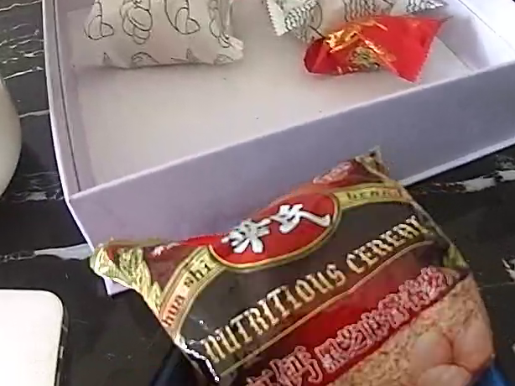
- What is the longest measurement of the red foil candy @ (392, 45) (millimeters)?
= 60
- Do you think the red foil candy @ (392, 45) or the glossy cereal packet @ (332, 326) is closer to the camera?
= glossy cereal packet
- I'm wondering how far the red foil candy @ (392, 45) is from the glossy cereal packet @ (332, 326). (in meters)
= 0.190
